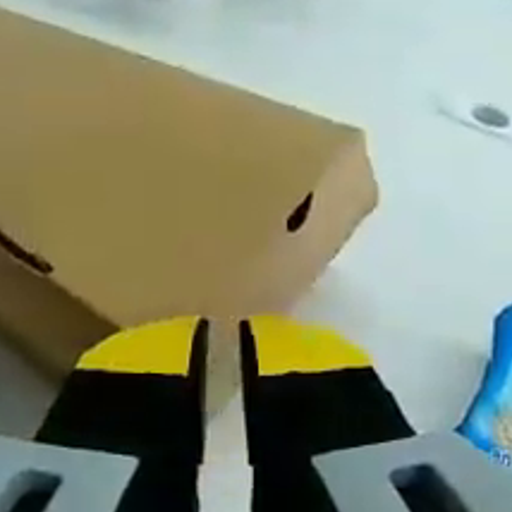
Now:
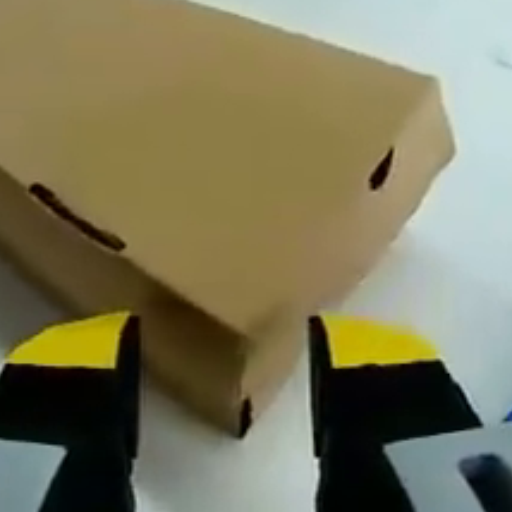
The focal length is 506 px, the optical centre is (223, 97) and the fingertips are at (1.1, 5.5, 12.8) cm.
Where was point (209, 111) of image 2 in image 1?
[139, 157]
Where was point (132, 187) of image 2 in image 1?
[67, 221]
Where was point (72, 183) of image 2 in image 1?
[10, 211]
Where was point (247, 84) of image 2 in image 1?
[178, 134]
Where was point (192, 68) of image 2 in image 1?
[128, 117]
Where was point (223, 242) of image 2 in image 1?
[140, 273]
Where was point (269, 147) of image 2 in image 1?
[191, 191]
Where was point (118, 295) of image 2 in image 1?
[47, 318]
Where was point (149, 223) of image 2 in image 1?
[80, 251]
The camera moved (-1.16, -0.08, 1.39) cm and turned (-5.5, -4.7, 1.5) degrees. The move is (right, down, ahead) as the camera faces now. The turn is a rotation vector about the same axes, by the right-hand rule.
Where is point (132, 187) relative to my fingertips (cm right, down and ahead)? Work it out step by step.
Same point in image 1: (67, 221)
Lens distortion: too large to triangulate
Depth: about 15.2 cm
Right of the camera = (x - centre x) * depth / focal length = (132 - 223) * 15.2 / 506 = -2.7 cm
Down from the camera = (y - centre y) * depth / focal length = (187 - 97) * 15.2 / 506 = 2.7 cm
Offset = (right, down, depth) - fingertips = (-2.7, 2.7, 15.2) - (1.1, 5.5, 12.8) = (-3.8, -2.8, 2.4) cm
Between the fingers? no
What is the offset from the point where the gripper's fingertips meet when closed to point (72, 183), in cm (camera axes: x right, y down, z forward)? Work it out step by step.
Same point in image 1: (10, 211)
Lens distortion: too large to triangulate
Depth: about 15.3 cm
Right of the camera: about -4.8 cm
Down from the camera: about 2.7 cm
Offset = (right, down, depth) - fingertips = (-4.8, 2.7, 15.3) - (1.1, 5.5, 12.8) = (-5.9, -2.8, 2.5) cm
Between the fingers? no
